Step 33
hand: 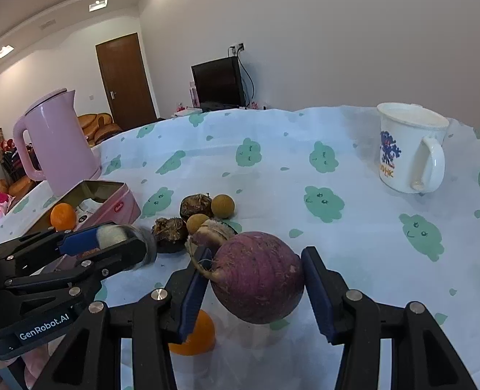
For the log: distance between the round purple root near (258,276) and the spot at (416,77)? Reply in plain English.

Measured in 3D, the distance from the round purple root near (258,276) to the spot at (416,77) is 120.8 centimetres.

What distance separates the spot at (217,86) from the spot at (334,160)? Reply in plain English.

A straight line from the spot at (217,86) to the spot at (334,160) would be 184.2 centimetres long.

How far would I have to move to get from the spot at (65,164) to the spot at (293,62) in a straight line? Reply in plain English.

The real-world distance between the spot at (65,164) and the spot at (293,62) is approximately 143.1 centimetres.

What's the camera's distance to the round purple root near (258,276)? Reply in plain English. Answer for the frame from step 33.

The image puts the round purple root near (258,276) at a depth of 9.3 centimetres.

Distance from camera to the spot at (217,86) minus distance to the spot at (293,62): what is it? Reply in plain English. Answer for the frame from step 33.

Behind the spot at (293,62), at a greater camera distance, sits the spot at (217,86), by 57.7 centimetres.

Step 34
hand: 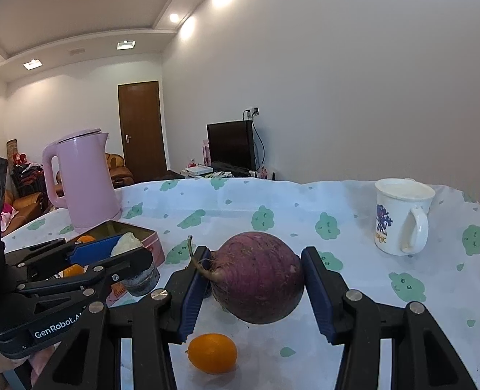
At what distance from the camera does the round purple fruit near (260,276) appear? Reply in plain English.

Relative to the camera, the round purple fruit near (260,276) sits at a depth of 9.3 centimetres.

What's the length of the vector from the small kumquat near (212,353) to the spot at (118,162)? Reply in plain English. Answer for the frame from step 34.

The small kumquat near (212,353) and the spot at (118,162) sit about 403.8 centimetres from each other.

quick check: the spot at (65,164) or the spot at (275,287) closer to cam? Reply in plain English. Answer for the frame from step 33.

Of the spot at (65,164) and the spot at (275,287), the camera is closer to the spot at (275,287).

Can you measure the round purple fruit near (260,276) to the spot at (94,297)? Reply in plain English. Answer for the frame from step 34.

As the crow flies, the round purple fruit near (260,276) to the spot at (94,297) is 9.0 centimetres.

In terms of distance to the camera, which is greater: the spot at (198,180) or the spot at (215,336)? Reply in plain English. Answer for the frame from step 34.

For the spot at (198,180) versus the spot at (215,336), the deeper object is the spot at (198,180).

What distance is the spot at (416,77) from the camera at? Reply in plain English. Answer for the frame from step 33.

From the lens, the spot at (416,77) is about 71.2 centimetres away.

